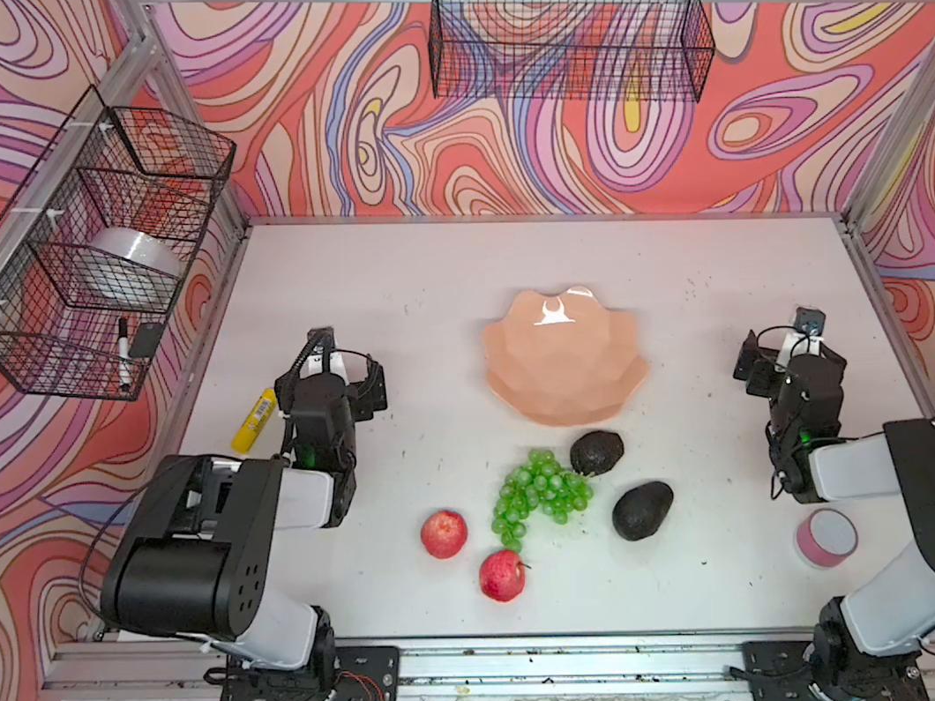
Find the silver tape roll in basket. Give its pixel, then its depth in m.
(117, 257), 0.701 m
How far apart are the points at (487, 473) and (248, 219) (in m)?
0.713
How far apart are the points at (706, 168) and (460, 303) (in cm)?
51.3
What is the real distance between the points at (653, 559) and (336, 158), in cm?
83.8
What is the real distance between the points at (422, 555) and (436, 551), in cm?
3.2
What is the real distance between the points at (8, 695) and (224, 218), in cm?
77.2
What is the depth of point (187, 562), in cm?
45.2
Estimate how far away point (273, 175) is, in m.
1.196
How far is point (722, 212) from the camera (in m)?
1.277
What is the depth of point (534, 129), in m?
1.137
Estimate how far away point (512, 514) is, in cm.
84.8
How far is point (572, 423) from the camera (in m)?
0.909
